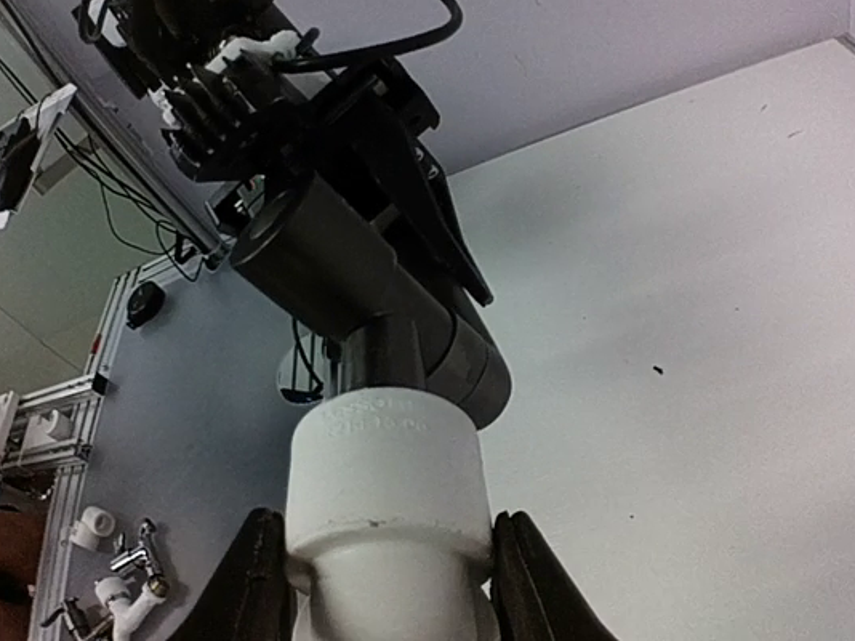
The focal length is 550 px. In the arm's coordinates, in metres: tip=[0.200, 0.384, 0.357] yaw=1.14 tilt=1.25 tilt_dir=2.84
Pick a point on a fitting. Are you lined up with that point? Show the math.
Fitting: at (388, 497)
Going straight down, the gripper lands at: (427, 534)
Offset right in the image: about 0.001 m
Offset up in the image: about 0.000 m
Image right, in the arm's axes = (cos(yaw), sin(yaw)) = (cos(1.14), sin(1.14)) = (0.418, 0.909)
Image up, in the arm's axes = (-sin(yaw), cos(yaw)) = (-0.909, 0.418)
Move = offset right * image right + offset up * image up = 0.001 * (0.418, 0.909) + 0.000 * (-0.909, 0.418) = (0.000, 0.001) m
New position = tip + move = (0.200, 0.384) + (0.000, 0.001) = (0.200, 0.385) m
Distance to move = sqrt(0.000^2 + 0.001^2) = 0.001 m
Lined up (within 0.02 m)? 0.001 < 0.02, so yes
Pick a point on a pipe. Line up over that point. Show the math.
Pipe: at (396, 337)
Going straight down, the gripper lands at: (427, 534)
Offset right in the image: about -0.005 m
Offset up in the image: about 0.044 m
Image right, in the arm's axes = (cos(yaw), sin(yaw)) = (cos(1.14), sin(1.14)) = (0.418, 0.909)
Image up, in the arm's axes = (-sin(yaw), cos(yaw)) = (-0.909, 0.418)
Move = offset right * image right + offset up * image up = -0.005 * (0.418, 0.909) + 0.044 * (-0.909, 0.418) = (-0.042, 0.014) m
New position = tip + move = (0.200, 0.384) + (-0.042, 0.014) = (0.158, 0.398) m
Distance to move = sqrt((-0.042)^2 + 0.014^2) = 0.044 m
Lined up to begin with (within 0.02 m)? 0.044 >= 0.02, so no
